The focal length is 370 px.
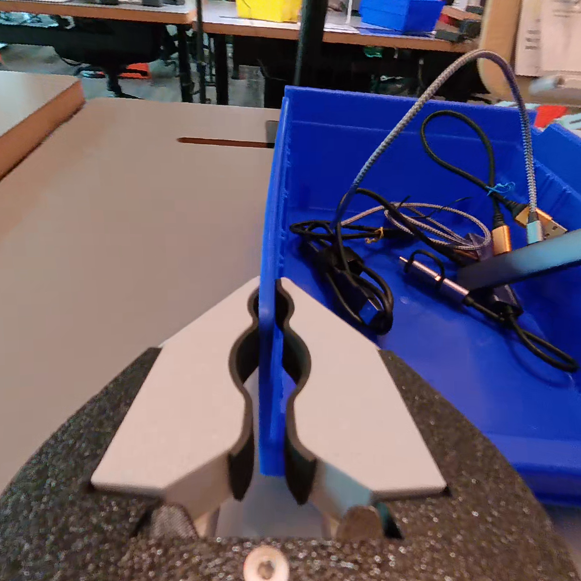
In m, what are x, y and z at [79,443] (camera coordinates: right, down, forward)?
(-0.041, 0.030, 0.067)

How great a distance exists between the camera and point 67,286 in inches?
10.09

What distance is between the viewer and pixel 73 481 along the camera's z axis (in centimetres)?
6.0

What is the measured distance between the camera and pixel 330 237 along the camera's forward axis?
0.292 metres

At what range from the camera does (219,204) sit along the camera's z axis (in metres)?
0.370

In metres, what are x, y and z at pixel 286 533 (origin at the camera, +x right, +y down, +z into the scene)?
(-0.002, 0.107, 0.152)

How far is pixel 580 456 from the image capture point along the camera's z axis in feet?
0.445

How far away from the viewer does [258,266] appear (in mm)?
299

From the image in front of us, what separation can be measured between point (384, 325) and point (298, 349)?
0.497 ft

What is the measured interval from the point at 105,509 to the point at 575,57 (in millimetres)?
565

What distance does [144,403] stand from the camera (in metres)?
0.077

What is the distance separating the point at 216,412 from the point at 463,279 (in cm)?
25.4

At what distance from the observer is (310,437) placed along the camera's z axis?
72 millimetres

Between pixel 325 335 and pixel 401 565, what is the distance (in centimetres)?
5.9

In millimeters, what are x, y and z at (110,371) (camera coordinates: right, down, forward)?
(-106, 48, 205)

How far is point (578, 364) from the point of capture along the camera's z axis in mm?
239

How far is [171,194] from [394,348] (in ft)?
0.887
